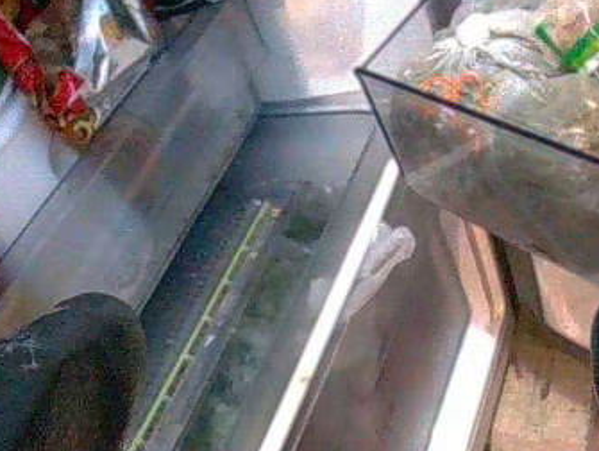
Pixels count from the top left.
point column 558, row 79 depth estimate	320 millimeters.
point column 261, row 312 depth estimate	461 millimeters.
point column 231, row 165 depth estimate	554 millimeters.
